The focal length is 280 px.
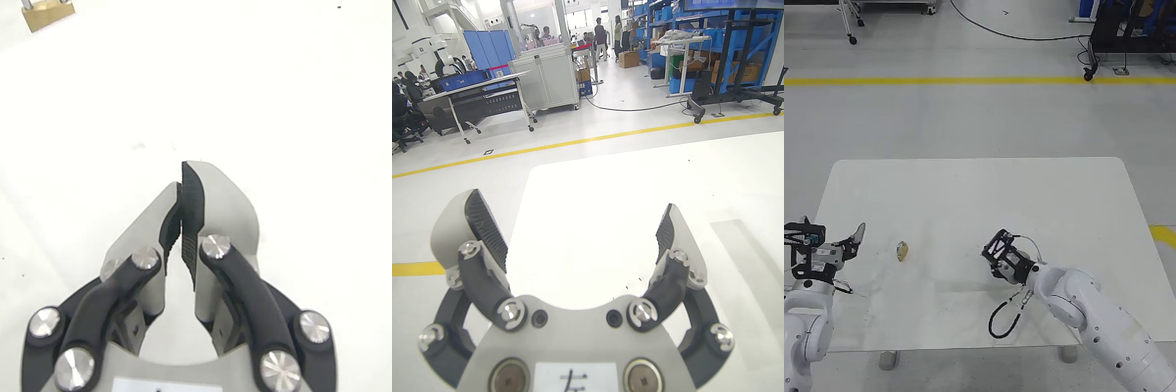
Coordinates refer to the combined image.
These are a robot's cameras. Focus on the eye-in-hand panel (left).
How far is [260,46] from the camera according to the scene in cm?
26.9

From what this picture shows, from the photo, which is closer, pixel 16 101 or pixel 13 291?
pixel 13 291

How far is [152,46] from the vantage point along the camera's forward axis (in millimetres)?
255

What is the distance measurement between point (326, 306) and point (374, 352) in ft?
0.134

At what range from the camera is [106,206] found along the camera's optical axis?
198 mm

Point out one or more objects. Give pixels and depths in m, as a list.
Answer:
- padlock (45, 11): 0.222 m

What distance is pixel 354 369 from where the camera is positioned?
181 mm

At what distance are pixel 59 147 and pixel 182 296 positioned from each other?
0.484ft

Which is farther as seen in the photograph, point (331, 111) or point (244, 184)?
point (331, 111)

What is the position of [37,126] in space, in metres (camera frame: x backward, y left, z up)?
(-0.214, 0.130, 0.058)

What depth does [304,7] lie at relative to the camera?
0.297 meters

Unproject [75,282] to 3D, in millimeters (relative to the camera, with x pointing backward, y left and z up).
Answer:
(-180, 79, -57)

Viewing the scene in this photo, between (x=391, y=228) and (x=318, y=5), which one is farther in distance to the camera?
(x=318, y=5)

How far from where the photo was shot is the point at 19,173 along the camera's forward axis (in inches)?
7.85

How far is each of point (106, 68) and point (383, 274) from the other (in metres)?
0.276

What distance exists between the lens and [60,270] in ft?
0.594

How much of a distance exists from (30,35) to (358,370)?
384 millimetres

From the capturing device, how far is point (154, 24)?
265 millimetres
